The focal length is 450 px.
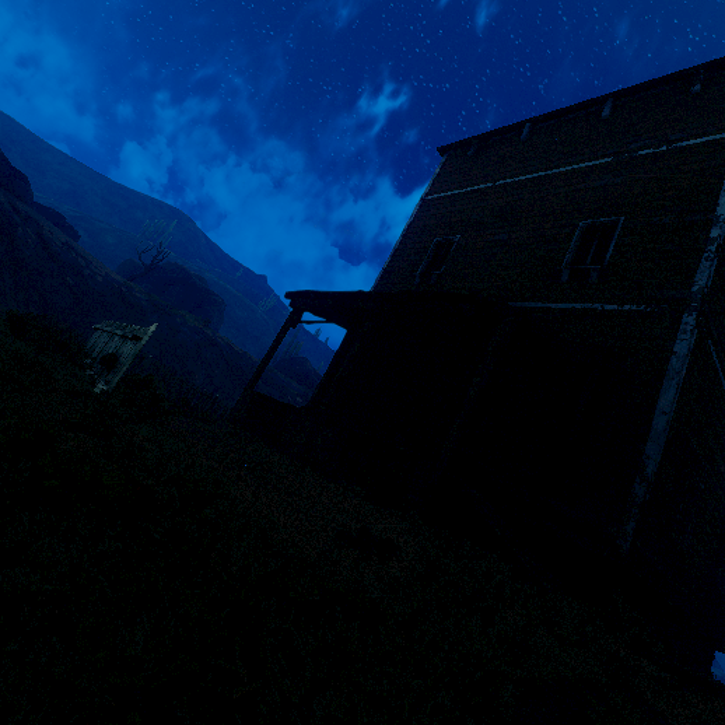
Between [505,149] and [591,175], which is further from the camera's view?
[505,149]

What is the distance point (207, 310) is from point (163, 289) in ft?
14.4

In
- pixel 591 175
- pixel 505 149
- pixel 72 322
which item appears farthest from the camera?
pixel 72 322

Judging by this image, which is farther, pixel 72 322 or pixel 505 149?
pixel 72 322

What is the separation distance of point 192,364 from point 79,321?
6.28m

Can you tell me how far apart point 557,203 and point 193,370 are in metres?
21.7

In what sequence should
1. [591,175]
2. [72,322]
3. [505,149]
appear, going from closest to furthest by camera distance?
[591,175] → [505,149] → [72,322]

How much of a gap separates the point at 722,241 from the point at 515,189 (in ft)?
16.3

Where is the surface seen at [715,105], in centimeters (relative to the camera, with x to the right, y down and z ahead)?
(710, -519, 905)

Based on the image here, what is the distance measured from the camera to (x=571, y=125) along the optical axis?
11541mm

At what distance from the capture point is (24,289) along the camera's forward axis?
20.7 meters

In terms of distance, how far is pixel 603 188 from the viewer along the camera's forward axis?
979 cm

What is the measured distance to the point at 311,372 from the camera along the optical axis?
40428mm

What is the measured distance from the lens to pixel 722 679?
4466 cm

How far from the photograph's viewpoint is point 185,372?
83.2 feet

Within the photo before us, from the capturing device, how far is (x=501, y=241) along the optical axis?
10.9 m

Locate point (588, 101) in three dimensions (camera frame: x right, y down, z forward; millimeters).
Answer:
(5687, -6622, 11213)

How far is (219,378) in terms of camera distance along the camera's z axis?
27.7 m

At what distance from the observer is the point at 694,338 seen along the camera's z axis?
7271 mm

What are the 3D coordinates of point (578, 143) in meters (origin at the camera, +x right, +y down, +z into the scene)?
(5.31, -5.43, 11.00)

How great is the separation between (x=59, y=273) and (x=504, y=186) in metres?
24.0

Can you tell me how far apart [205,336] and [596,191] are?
24.7 metres
